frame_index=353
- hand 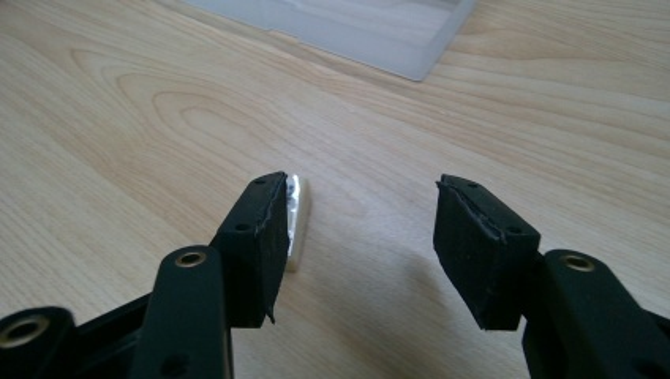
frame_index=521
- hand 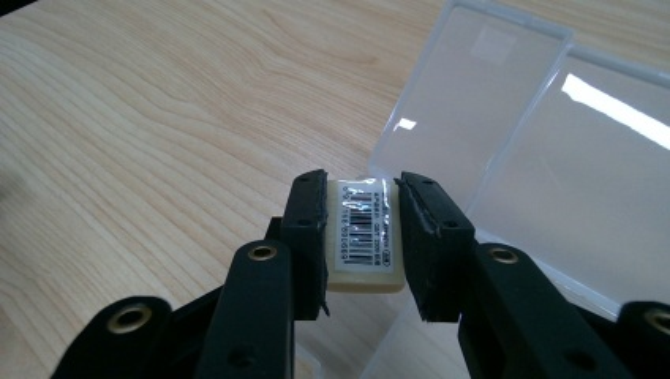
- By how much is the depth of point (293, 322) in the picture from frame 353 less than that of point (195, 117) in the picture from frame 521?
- 77 mm
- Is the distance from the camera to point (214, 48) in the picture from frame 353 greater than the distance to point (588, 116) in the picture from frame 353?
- yes
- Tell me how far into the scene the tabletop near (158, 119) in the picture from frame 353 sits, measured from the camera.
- 165 mm
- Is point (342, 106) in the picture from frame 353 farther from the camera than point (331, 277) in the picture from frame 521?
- yes
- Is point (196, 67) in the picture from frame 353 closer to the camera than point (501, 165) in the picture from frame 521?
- no
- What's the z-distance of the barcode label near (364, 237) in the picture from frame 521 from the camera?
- 94 mm
